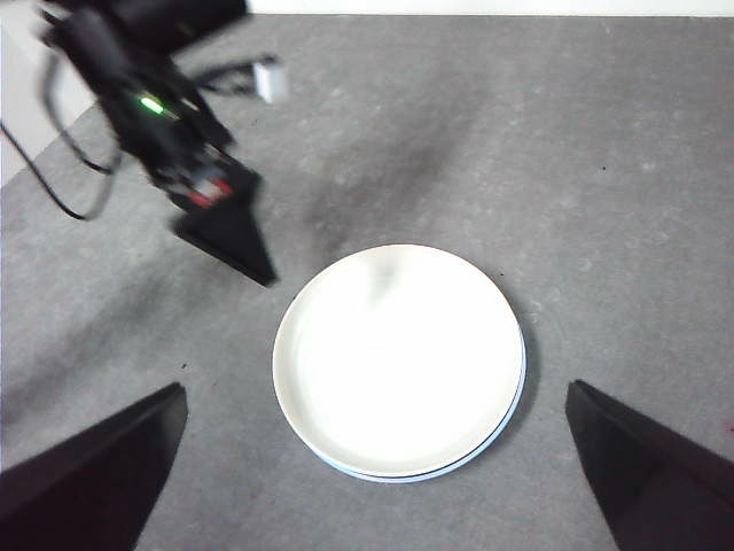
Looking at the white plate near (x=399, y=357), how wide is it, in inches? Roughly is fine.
I'd put it at 8 in.
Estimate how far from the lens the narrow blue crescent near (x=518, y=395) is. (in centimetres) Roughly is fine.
It's roughly 39 cm from the lens.
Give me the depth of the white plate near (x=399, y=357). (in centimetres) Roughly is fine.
It's 44 cm away.
